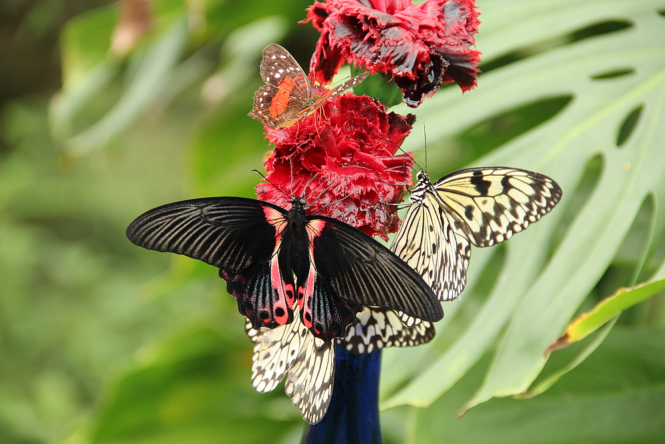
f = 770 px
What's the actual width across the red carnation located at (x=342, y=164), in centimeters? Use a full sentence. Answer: The real-world width of the red carnation located at (x=342, y=164) is close to 5.6 cm.
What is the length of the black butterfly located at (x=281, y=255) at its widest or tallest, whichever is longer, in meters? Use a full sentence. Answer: From one end to the other, the black butterfly located at (x=281, y=255) is roughly 0.121 m.
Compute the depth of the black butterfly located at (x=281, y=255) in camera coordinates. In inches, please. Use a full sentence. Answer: From the lens, the black butterfly located at (x=281, y=255) is about 11.8 in away.
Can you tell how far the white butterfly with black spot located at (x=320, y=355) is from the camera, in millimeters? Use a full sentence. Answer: Along the camera's viewing axis, the white butterfly with black spot located at (x=320, y=355) is 321 mm out.
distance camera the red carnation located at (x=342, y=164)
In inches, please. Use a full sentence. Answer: The red carnation located at (x=342, y=164) appears at a camera distance of 11.3 in.
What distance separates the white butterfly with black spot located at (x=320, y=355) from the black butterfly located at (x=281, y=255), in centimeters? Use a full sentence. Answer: A string stretched from the white butterfly with black spot located at (x=320, y=355) to the black butterfly located at (x=281, y=255) would measure 4.8 cm.
